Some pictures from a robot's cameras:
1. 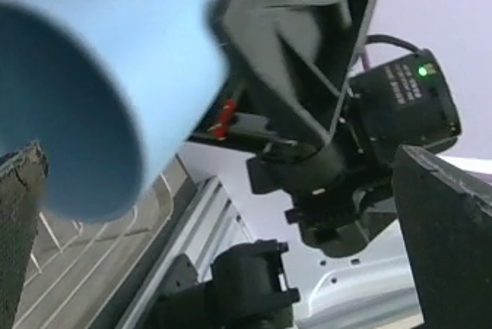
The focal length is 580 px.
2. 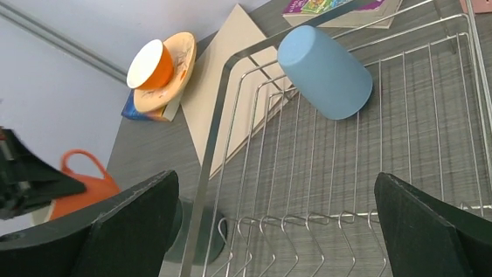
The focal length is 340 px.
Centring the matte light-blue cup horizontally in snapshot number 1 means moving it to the right.
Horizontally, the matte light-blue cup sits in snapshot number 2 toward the right.
